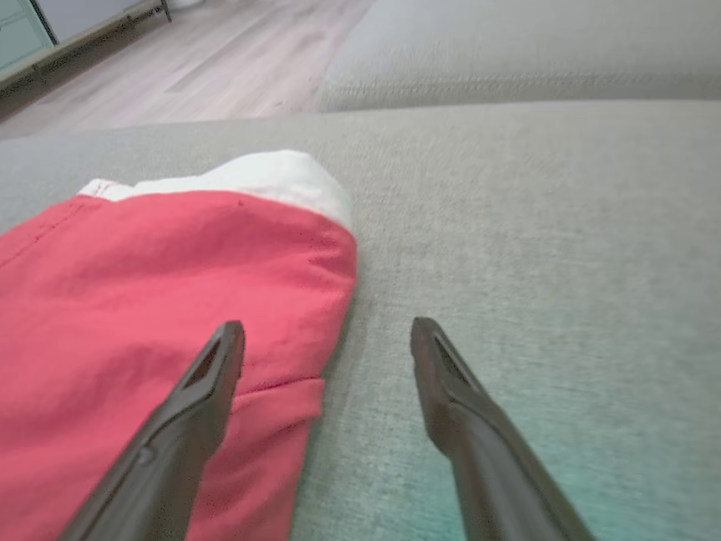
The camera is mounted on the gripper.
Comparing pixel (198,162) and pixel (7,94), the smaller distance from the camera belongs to pixel (198,162).
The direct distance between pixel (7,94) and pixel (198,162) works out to 253.1cm.
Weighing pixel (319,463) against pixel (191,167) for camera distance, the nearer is pixel (319,463).
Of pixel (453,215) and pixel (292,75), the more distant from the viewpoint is pixel (292,75).
